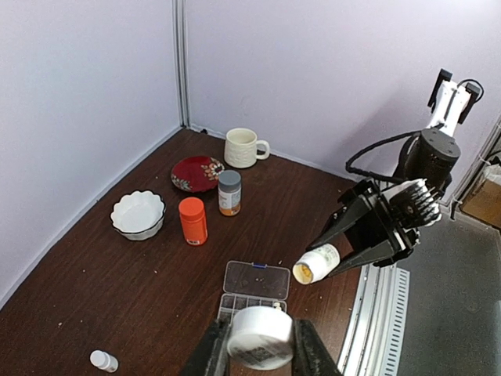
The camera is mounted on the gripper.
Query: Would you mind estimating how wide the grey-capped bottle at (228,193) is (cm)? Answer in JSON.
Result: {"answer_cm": 5.0}
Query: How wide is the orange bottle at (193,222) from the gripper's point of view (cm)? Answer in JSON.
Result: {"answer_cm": 5.5}
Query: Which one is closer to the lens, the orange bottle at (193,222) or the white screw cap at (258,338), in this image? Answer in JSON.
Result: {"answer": "white screw cap"}
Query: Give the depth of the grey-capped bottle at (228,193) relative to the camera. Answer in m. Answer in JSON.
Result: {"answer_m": 0.595}
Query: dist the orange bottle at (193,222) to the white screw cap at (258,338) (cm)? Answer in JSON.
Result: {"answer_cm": 46.2}
